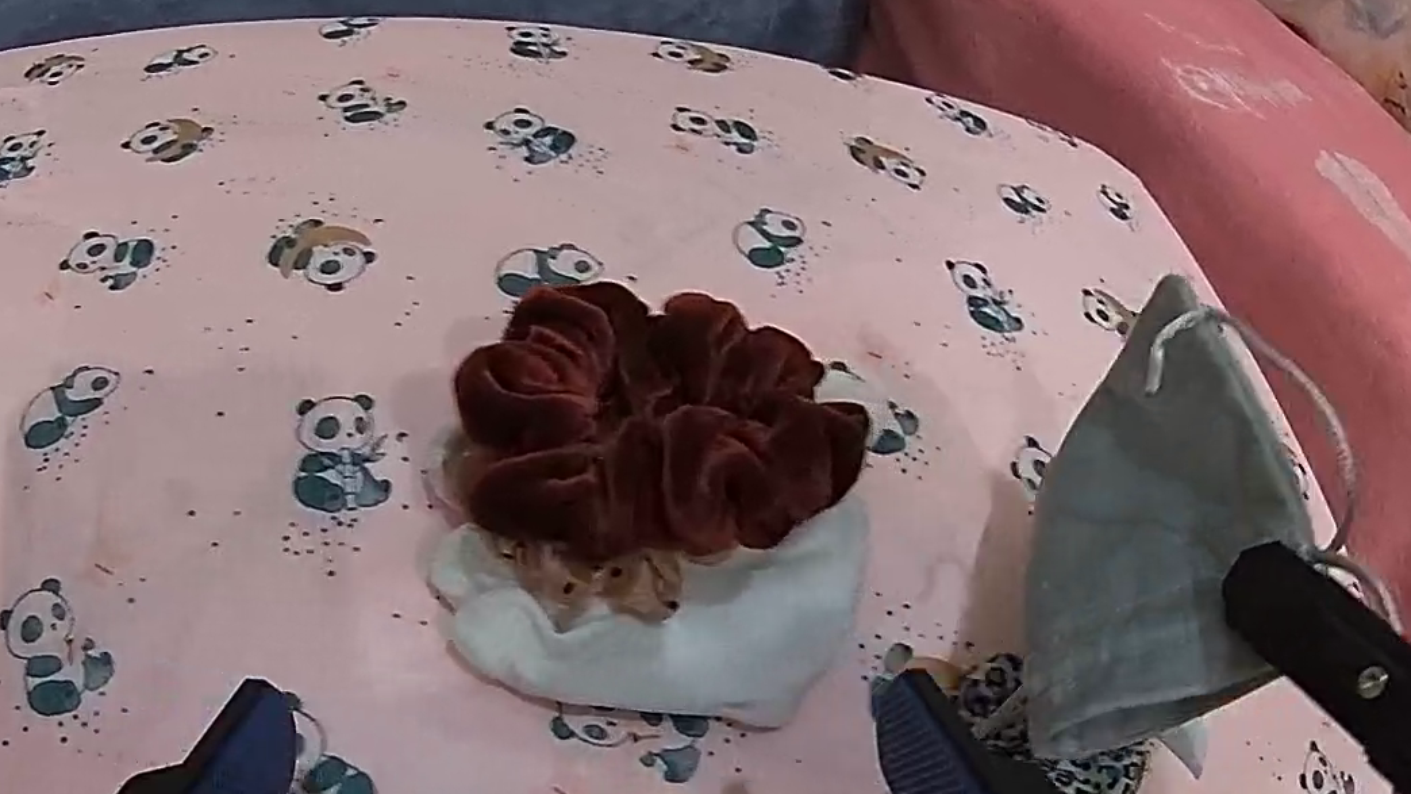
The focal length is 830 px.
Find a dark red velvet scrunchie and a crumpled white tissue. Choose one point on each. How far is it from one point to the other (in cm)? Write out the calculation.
Dark red velvet scrunchie: at (650, 424), depth: about 15.6 cm
Crumpled white tissue: at (704, 637), depth: about 17.4 cm
Difference in the image plane: about 4.7 cm
Depth difference = 17.4 - 15.6 = 1.8 cm
Straight-line distance = sqrt(difference in the image plane^2 + depth difference^2) = sqrt(4.7^2 + 1.8^2) = 5.0 cm
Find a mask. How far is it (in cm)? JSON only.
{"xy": [1135, 530], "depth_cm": 14.7}
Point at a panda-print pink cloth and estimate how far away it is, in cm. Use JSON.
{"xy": [165, 409], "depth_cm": 20.4}
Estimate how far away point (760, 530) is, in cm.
15.5
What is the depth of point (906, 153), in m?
0.32
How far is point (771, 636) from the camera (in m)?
0.17
